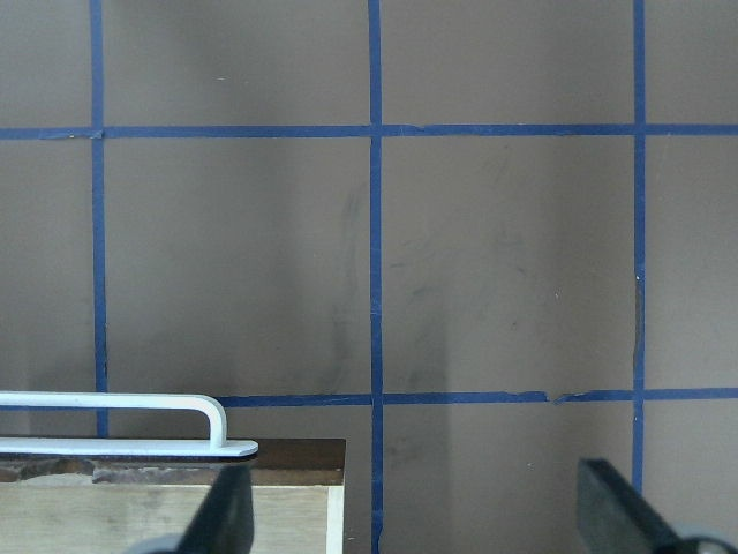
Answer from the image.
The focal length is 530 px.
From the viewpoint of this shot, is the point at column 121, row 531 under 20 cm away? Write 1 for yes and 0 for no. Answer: 0
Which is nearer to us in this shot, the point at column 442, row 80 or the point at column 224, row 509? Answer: The point at column 224, row 509 is nearer the lens.
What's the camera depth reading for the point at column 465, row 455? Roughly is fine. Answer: It's about 49 cm away.
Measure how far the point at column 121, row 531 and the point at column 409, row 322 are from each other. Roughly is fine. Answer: Roughly 27 cm in a straight line.
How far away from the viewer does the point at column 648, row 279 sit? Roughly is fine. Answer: Estimated at 49 cm.
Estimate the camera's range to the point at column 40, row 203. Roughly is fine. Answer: I'd estimate 47 cm.
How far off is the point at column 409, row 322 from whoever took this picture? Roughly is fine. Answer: Around 48 cm.
